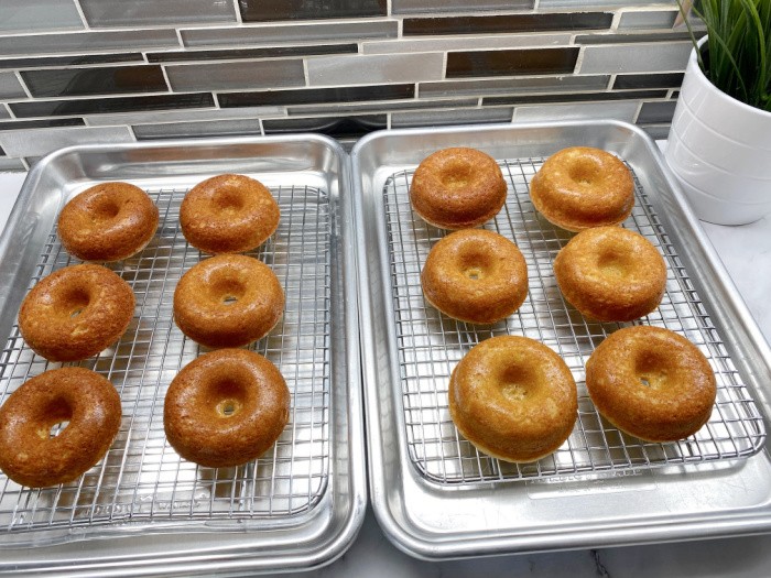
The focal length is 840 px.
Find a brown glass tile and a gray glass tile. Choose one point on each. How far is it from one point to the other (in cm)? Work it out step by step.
Brown glass tile: at (251, 53), depth ≈ 70.0 cm
Gray glass tile: at (290, 33), depth ≈ 69.1 cm
Difference across the image ≈ 3.6 cm
Depth difference = 70.0 - 69.1 = 0.9 cm
Straight-line distance = √(difference across the image² + depth difference²) = √(3.6² + 0.9²) = 3.7 cm
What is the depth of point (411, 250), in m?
0.710
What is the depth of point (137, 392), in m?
0.625
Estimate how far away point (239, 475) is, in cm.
59.0
